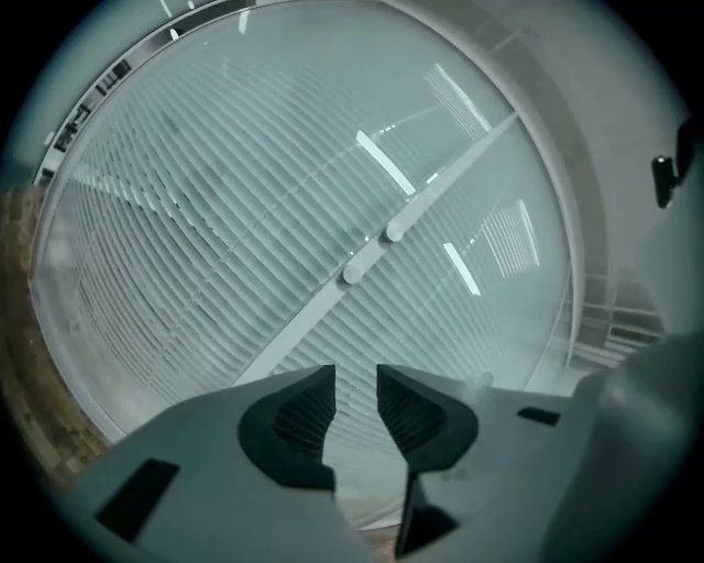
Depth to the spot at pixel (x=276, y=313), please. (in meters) 0.277 meters.
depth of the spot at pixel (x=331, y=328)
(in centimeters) 30.8 centimeters.
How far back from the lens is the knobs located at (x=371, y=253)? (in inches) 10.8 inches.
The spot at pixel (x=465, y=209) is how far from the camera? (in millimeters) 374 millimeters.
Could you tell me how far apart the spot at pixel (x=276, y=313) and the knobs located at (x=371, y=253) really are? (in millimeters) 197 millimeters.
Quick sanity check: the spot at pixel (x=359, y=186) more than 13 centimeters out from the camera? Yep.
